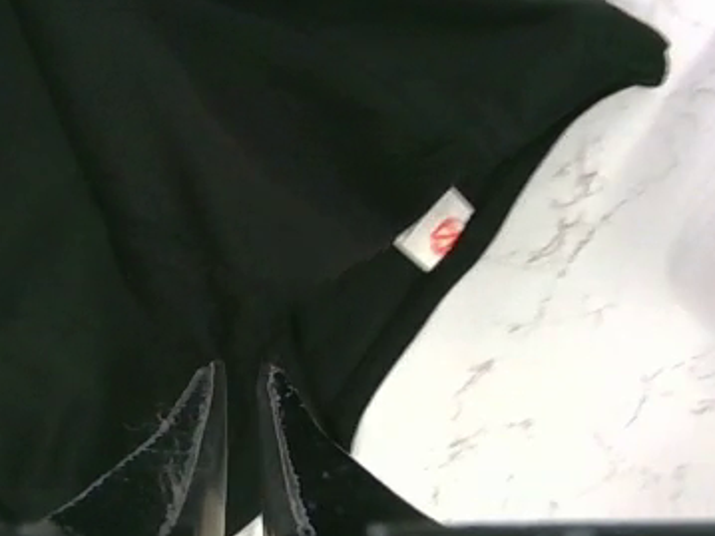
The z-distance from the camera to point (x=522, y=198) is 32.2 cm.
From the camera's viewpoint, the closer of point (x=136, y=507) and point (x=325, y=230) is point (x=136, y=507).
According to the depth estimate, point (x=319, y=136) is 30.1 cm from the camera.
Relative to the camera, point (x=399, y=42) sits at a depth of 30.0 cm.
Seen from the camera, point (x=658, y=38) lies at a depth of 31.5 cm.
